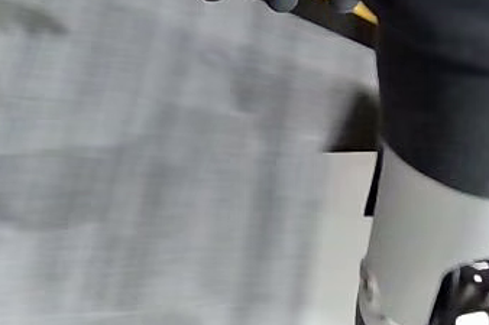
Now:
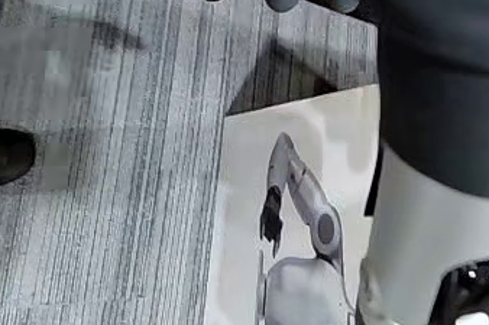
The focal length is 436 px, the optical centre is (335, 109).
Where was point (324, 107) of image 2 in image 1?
hidden
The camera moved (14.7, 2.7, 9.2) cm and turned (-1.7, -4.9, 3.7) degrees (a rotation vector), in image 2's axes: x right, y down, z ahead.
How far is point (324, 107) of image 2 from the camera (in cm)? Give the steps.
Match in image 1: hidden, so can't triangulate
Estimated depth ≈ 43.6 cm
